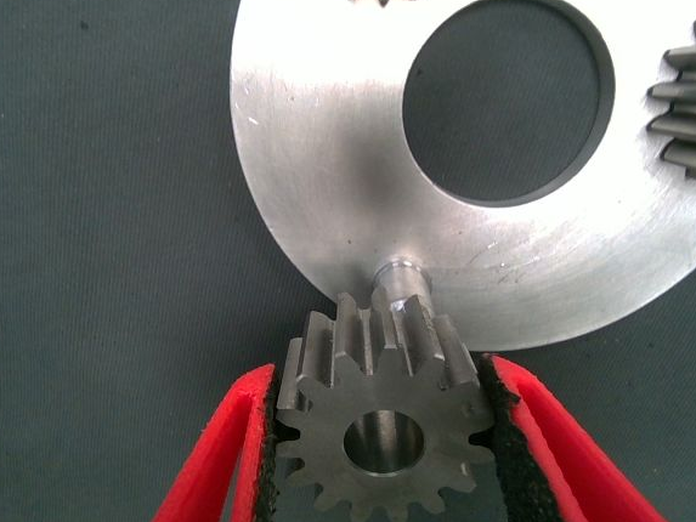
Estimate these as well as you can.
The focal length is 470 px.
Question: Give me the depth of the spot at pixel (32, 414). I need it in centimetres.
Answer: 16.5

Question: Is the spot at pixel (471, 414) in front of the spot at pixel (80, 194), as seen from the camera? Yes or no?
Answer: yes

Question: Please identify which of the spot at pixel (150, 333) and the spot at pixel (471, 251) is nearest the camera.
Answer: spot at pixel (471, 251)

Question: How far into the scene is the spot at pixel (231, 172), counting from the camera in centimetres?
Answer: 13.1

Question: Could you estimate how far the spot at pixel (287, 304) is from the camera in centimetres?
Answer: 14.5

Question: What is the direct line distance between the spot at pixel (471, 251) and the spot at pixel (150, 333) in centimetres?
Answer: 10.4

